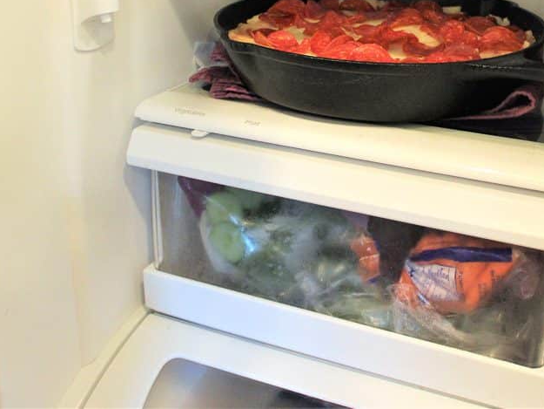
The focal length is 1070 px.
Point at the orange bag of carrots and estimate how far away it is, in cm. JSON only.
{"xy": [453, 271], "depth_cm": 94.1}
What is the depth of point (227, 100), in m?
1.063
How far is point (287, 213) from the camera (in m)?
1.021
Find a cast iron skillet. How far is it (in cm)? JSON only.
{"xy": [410, 78], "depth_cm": 94.5}
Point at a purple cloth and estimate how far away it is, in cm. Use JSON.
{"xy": [234, 88], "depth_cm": 106.3}
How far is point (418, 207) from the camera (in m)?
0.921
